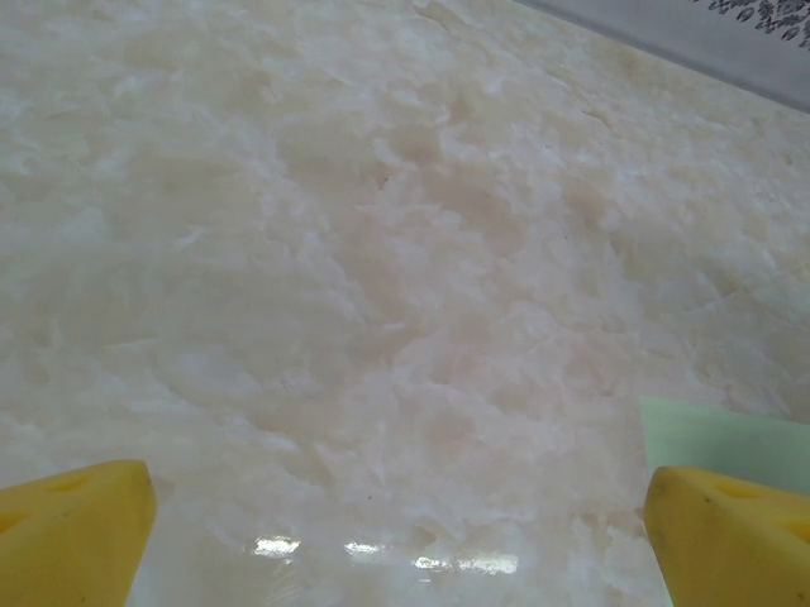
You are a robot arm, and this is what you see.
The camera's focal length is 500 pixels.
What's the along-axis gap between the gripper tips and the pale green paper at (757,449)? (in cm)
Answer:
18.2 cm
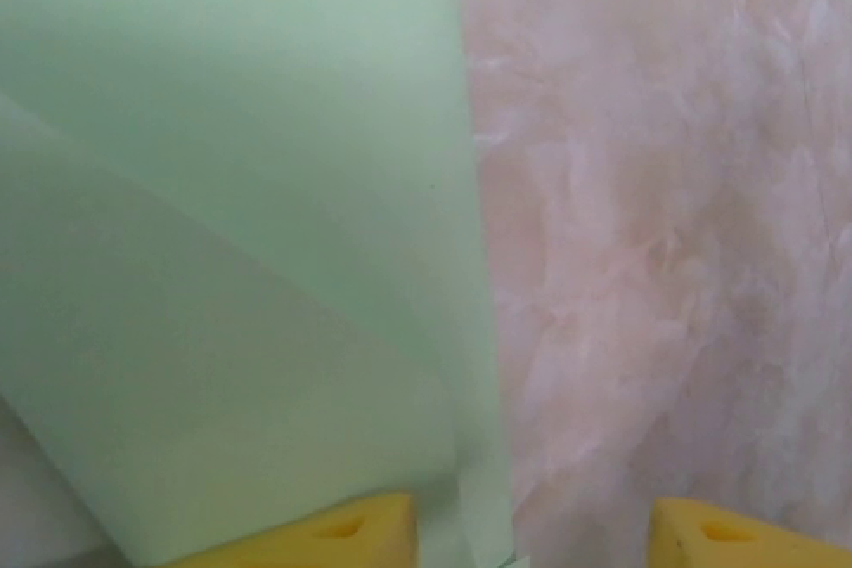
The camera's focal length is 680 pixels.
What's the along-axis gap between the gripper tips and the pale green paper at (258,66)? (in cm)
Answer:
1.5 cm
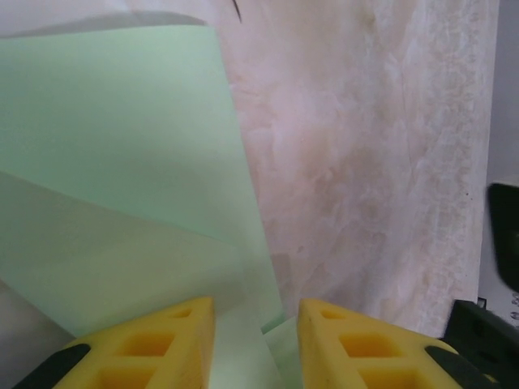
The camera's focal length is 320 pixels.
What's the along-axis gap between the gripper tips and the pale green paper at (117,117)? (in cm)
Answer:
0.5 cm
